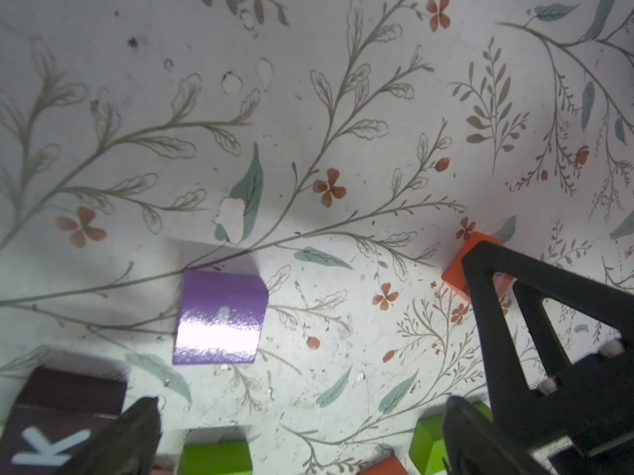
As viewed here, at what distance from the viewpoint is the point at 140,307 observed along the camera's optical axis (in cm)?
10.7

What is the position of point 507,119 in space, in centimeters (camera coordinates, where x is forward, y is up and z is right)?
(15.1, 5.4, 9.3)

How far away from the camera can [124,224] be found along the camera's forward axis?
0.322 feet

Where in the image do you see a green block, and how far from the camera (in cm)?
(214,464), 12.6 cm

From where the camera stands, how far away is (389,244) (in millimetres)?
144

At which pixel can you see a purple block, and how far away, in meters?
[220,316], 0.103 meters

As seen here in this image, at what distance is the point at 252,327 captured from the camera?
0.357 feet

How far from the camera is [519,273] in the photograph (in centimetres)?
14.1

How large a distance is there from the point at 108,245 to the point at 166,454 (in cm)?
9.3

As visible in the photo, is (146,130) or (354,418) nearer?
(146,130)

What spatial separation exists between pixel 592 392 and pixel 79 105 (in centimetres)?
18.1

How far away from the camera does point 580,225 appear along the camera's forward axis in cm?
20.3

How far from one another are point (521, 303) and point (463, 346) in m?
0.044

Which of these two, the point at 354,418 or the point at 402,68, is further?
the point at 354,418

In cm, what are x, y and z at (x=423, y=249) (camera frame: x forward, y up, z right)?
(15.4, -0.6, 5.4)

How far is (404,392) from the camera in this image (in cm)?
18.0

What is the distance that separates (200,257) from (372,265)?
0.078 metres

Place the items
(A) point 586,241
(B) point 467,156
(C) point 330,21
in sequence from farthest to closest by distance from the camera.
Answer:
(A) point 586,241, (B) point 467,156, (C) point 330,21

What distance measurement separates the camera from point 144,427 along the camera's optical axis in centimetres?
7.8
